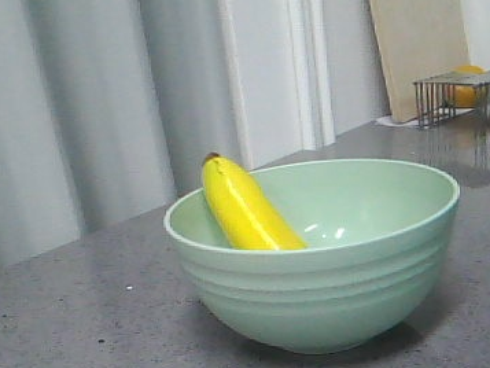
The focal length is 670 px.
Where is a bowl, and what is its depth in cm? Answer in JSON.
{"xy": [372, 220], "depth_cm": 53.4}
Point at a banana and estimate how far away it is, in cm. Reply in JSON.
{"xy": [250, 221], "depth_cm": 46.9}
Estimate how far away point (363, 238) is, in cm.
54.3
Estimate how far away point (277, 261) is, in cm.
36.8
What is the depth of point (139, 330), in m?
0.515
